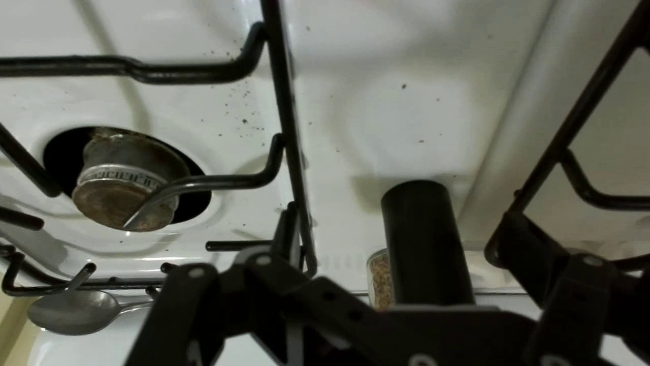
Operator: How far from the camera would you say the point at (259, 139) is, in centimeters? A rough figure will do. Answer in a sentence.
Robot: Along the camera's viewing axis, the point at (259, 139) is 22 cm out.
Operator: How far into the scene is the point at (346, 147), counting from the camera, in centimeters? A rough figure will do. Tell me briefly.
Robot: The scene depth at the point at (346, 147) is 19 cm.
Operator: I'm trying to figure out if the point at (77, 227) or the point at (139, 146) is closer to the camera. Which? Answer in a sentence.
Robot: For the point at (77, 227) versus the point at (139, 146), closer to the camera is the point at (139, 146).
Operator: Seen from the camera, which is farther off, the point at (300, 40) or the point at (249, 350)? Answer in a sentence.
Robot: Checking the point at (300, 40) against the point at (249, 350), the farther from the camera turns out to be the point at (249, 350).
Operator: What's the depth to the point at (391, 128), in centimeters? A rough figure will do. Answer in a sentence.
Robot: The z-distance from the camera to the point at (391, 128) is 18 cm.
